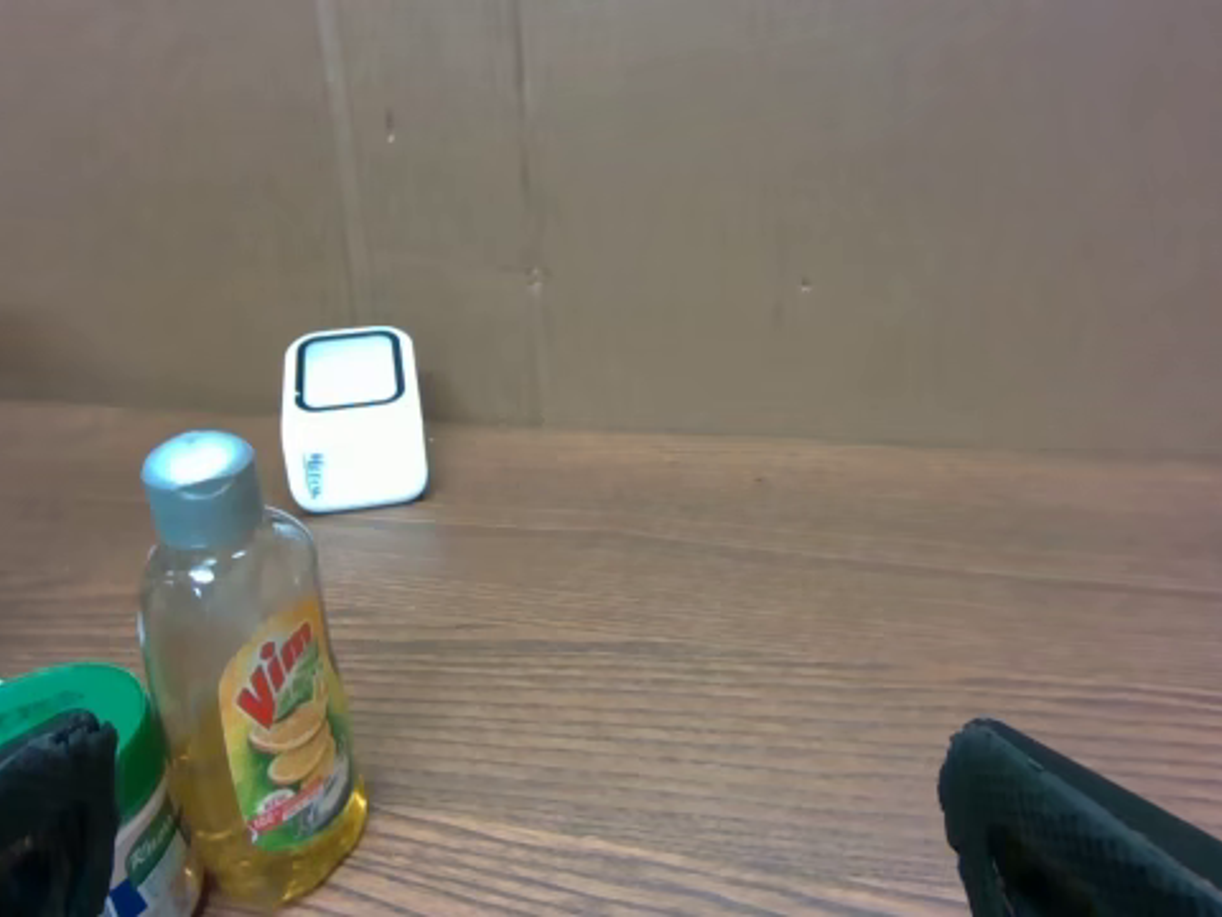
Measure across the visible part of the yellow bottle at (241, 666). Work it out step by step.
True size: about 5.4 cm
Opposite edges: (152, 685), (328, 648)
Apparent size = sqrt((328 - 152)^2 + (685 - 648)^2) = 180 px
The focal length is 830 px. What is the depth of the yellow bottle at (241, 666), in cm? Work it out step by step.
Depth = focal length * true size / apparent size = 830 * 5.4 / 180 = 24.9 cm
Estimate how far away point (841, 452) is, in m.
0.586
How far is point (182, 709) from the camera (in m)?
0.251
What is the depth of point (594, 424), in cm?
64.6
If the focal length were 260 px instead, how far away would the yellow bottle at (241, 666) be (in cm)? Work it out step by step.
Depth = focal length * true size / apparent size = 260 * 5.4 / 180 = 7.8 cm
